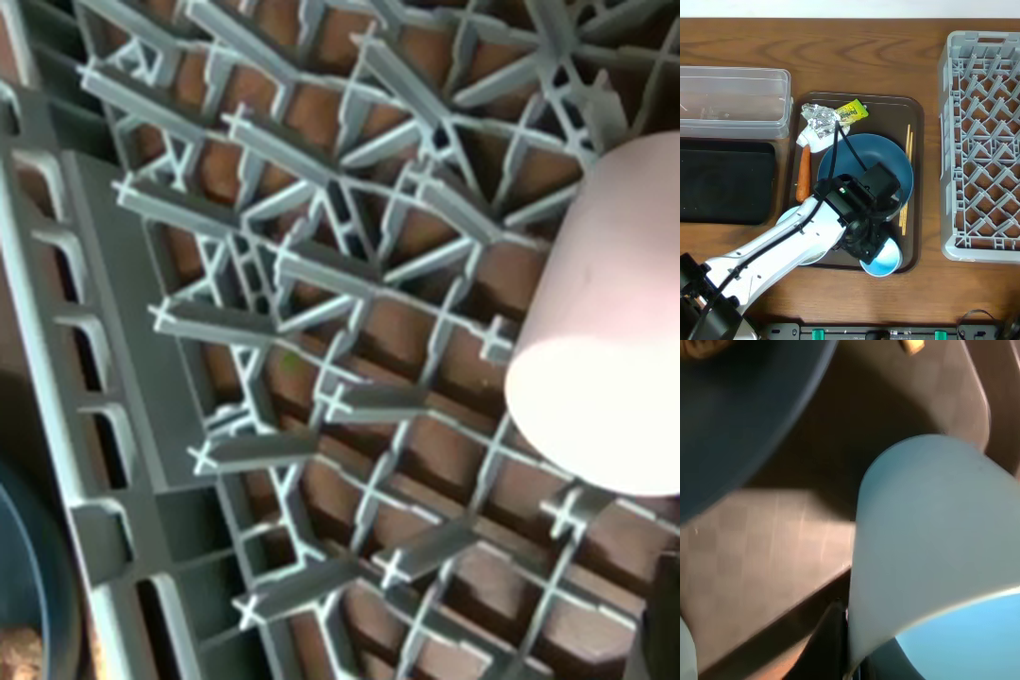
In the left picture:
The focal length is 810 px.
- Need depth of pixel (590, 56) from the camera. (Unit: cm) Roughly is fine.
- 31 centimeters
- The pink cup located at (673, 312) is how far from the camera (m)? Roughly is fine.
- 0.20 meters
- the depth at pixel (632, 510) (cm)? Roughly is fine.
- 29 centimeters
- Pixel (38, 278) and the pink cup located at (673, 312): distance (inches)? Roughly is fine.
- 9 inches
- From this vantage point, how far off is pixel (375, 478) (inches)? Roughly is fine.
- 13 inches
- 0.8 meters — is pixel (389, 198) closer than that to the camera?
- Yes
